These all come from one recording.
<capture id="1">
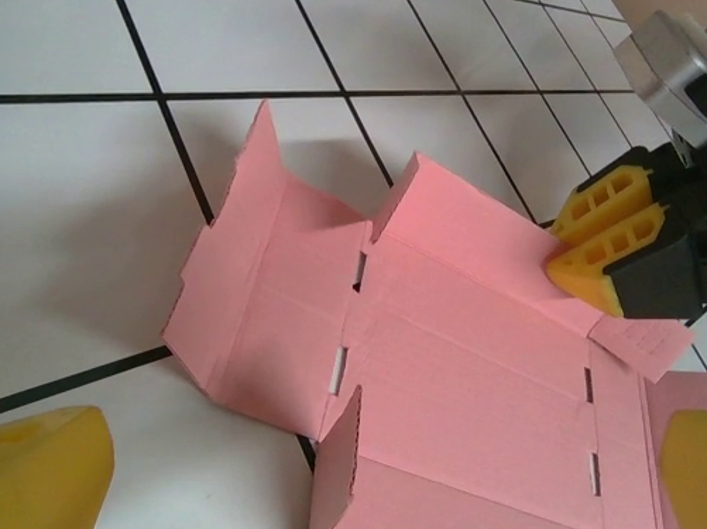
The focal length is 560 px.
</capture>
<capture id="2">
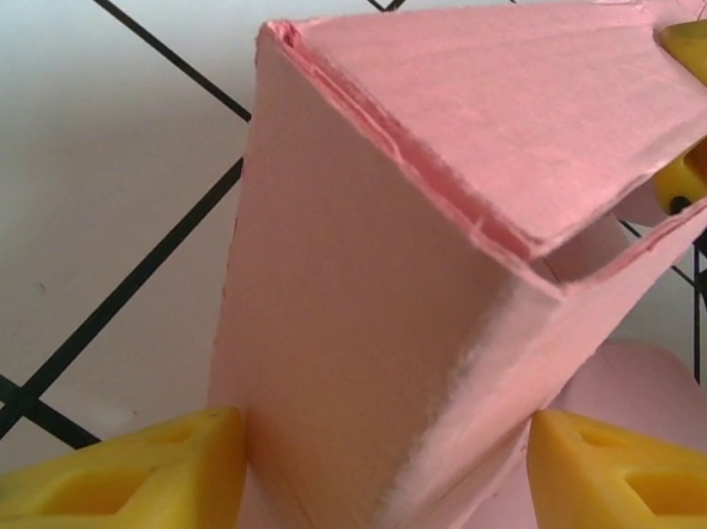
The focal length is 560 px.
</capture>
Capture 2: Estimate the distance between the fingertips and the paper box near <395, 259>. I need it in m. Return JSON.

{"estimate_m": 0.049}

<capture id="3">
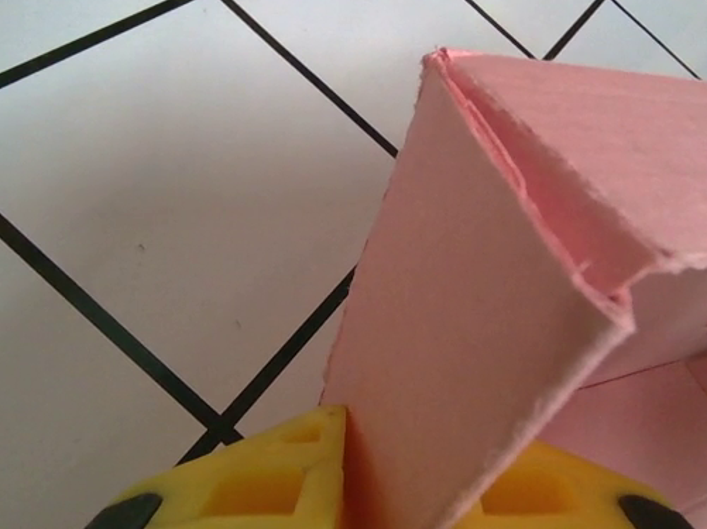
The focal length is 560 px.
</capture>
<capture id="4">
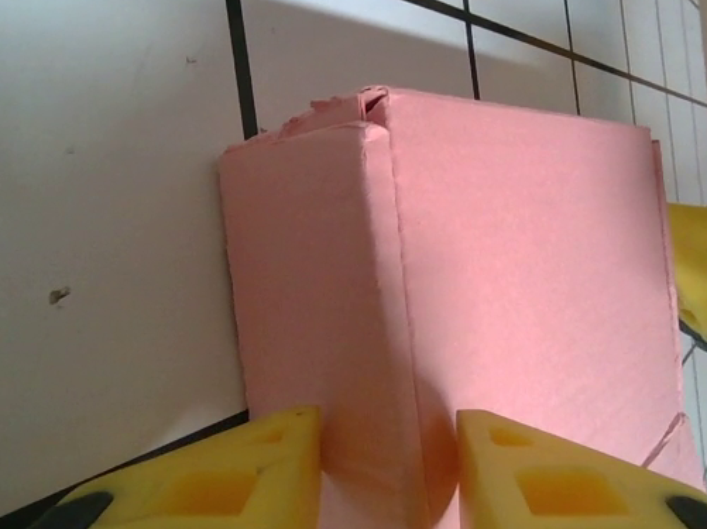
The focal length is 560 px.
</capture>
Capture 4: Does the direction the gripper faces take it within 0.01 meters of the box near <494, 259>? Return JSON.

{"estimate": false}

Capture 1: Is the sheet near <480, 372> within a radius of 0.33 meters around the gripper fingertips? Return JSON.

{"estimate": true}

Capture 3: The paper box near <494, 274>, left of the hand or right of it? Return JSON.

{"estimate": "right"}

